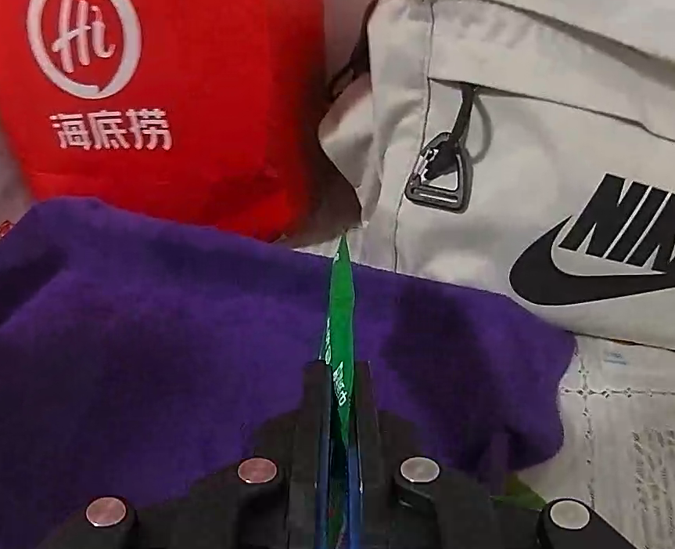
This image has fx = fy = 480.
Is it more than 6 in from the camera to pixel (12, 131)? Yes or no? yes
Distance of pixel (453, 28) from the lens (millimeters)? In camera coordinates, pixel (453, 28) has a depth of 214 mm.
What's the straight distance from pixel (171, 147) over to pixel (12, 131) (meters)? The distance from pixel (171, 147) to pixel (12, 131) is 0.146 m.
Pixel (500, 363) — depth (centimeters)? The estimated depth of pixel (500, 363) from the camera is 21.1 cm.
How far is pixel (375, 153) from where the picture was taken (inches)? The distance between the lens and pixel (375, 153) is 10.4 in.
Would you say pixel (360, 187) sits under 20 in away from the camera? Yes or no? yes
